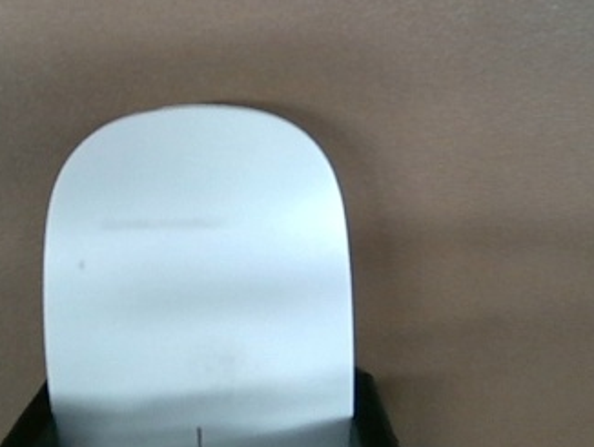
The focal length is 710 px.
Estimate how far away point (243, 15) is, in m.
0.139
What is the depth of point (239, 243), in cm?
13.5
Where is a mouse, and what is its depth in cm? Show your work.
Location: (199, 327)
Edge pixels: (44, 336), (352, 336)
Apparent span = 352 - 44 = 308 px
Real span ≈ 5.9 cm
Depth = focal length × real span / apparent span = 710 × 5.9 / 308 = 13.6 cm
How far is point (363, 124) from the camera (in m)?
0.143
